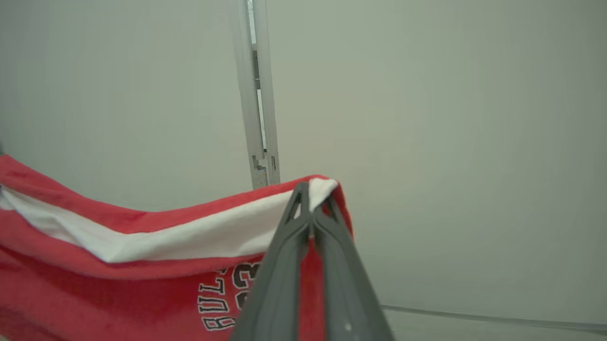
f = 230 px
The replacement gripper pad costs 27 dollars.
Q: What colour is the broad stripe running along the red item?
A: The broad stripe is white.
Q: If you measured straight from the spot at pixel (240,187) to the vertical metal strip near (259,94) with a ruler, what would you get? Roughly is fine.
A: 24cm.
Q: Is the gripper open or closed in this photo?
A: It looks closed
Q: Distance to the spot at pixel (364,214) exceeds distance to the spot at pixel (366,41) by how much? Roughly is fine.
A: 10cm.
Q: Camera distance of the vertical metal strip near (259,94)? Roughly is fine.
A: 54cm.
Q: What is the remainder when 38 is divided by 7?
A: The remainder is 3.
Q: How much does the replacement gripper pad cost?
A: 27 dollars
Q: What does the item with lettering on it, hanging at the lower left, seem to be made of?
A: Fabric
